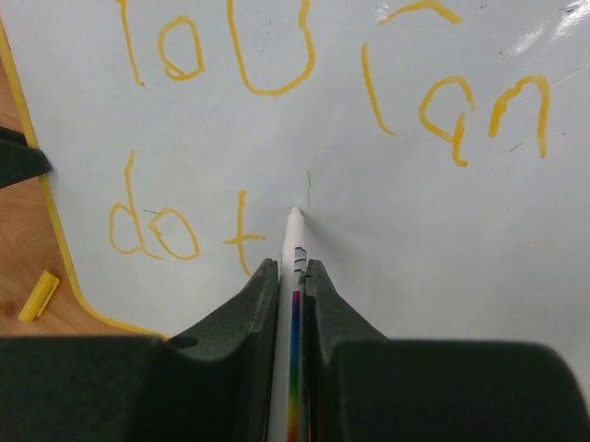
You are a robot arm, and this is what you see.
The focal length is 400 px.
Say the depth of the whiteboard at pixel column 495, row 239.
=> around 18.7cm
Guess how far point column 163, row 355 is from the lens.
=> around 3.9cm
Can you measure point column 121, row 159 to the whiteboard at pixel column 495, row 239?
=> around 19.4cm
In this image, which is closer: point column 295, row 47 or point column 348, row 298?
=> point column 295, row 47
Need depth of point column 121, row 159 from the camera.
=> around 21.1cm
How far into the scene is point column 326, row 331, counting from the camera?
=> around 8.1cm
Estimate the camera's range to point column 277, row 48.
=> around 16.3cm
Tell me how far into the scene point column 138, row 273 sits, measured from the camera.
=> around 25.6cm
